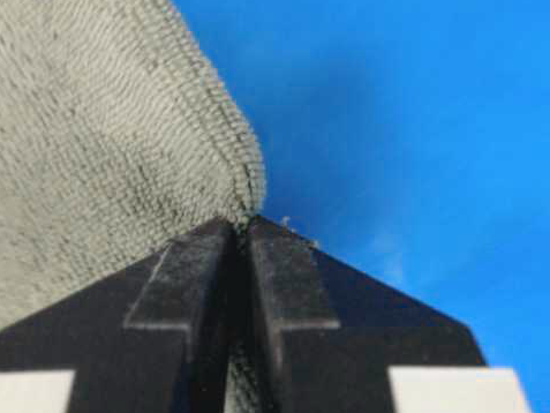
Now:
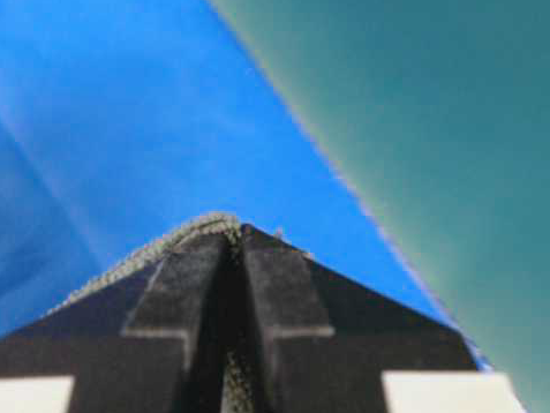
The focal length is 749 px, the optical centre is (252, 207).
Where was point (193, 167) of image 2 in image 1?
out of view
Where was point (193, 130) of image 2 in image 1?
out of view
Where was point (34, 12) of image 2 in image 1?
out of view
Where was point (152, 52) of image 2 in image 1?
out of view
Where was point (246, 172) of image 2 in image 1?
out of view
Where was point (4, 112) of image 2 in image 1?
out of view
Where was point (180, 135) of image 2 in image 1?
out of view
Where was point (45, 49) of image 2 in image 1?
out of view
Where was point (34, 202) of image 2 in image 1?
out of view
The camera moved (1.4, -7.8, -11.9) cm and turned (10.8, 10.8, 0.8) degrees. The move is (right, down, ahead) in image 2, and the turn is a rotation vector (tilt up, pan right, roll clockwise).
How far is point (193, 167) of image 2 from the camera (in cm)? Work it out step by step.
In image 1: out of view, so can't triangulate
Depth by eye ≈ 39.8 cm
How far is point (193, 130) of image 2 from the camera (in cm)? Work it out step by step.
In image 1: out of view, so can't triangulate
Depth by eye ≈ 40.4 cm
